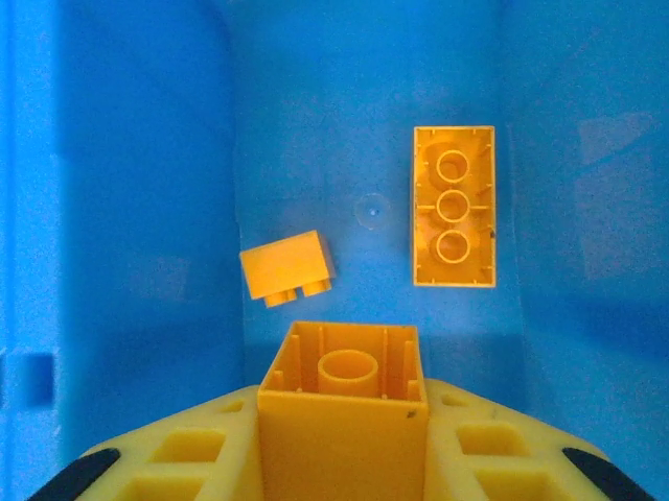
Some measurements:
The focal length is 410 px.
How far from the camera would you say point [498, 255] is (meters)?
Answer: 0.179 meters
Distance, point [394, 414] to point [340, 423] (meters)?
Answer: 0.010 meters
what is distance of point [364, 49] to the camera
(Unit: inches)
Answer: 7.5 inches
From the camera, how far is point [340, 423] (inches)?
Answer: 2.9 inches
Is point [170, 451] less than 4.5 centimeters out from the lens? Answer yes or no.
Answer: No
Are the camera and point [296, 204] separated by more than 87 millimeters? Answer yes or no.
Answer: Yes
